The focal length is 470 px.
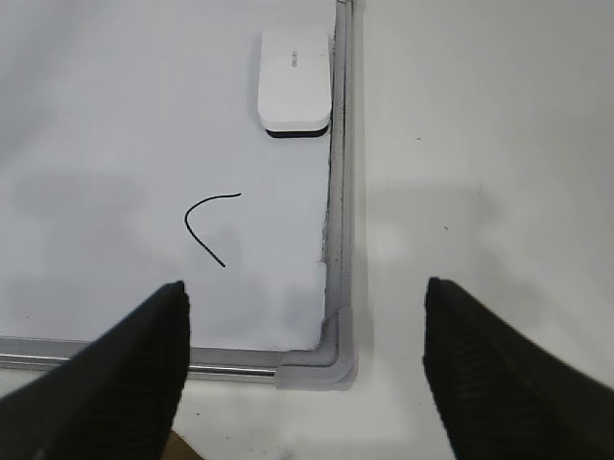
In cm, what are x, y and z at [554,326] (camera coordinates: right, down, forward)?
(16.2, 7.5, 31.4)

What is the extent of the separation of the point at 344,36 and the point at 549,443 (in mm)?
468

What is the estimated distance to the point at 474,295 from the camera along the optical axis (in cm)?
32.7

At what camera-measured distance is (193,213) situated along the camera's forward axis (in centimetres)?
35.9

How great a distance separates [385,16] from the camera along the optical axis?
0.508 metres

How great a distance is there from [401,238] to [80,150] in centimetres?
27.4

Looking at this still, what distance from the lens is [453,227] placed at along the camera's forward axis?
1.174 ft

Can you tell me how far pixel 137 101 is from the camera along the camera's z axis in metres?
0.431

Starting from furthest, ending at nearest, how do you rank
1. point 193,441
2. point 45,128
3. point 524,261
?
1. point 45,128
2. point 524,261
3. point 193,441

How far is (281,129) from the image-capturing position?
39.0 cm

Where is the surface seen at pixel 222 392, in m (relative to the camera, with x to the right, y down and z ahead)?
(-0.054, 0.111, 0.292)

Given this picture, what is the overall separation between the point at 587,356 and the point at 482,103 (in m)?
0.232

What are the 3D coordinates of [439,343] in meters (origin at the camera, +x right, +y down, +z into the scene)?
(0.030, 0.030, 0.108)

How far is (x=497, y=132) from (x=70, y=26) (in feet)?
1.448

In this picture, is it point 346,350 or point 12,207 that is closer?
point 346,350

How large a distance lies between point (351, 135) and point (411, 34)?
16.1cm

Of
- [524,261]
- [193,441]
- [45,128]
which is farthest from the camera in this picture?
[45,128]

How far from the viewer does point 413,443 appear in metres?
0.277

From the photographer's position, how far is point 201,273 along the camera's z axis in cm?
32.9

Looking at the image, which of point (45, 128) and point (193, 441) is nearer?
point (193, 441)

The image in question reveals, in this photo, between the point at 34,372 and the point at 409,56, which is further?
the point at 409,56

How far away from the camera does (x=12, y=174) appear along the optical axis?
1.263ft

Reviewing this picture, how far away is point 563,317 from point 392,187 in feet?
0.493
